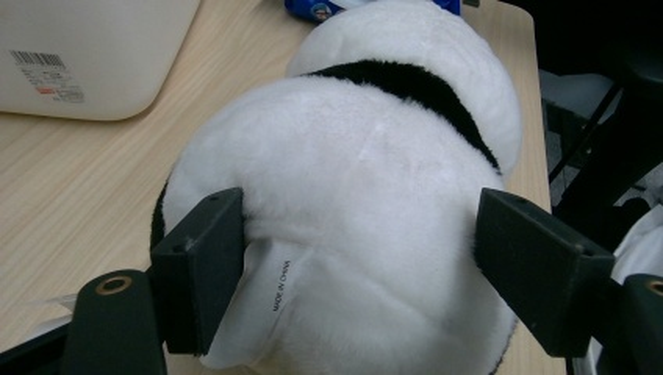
(1) What is the direct line distance between the point at (435, 355) and the panda near (352, 157) (mm)? Reply in plain English.
Solution: Straight line: 59 millimeters.
(2) From this vantage point, how far off is the panda near (352, 157) (mm)? Reply in plain English.
Solution: Maybe 106 millimeters.
(3) How much farther than the point at (515, 228) is the point at (72, 269) from the camera (mm)? Reply in plain English.
Solution: 105 millimeters, approximately.
(4) Taking the point at (396, 191) as the closer one, how much farther is the point at (410, 25) (mm)? Reply in plain English.
Solution: By about 70 millimeters.
(5) How far is the point at (129, 199) from me, looking through this camera (mm)? Reply in plain English.
Solution: It's roughly 212 millimeters from the lens.
(6) Would you say the point at (435, 355) sits under 46 millimeters away from the camera?
Solution: No.
(7) How far off is the point at (208, 333) from whoever took this picture (mm)? Reply in plain English.
Solution: 71 millimeters, roughly.
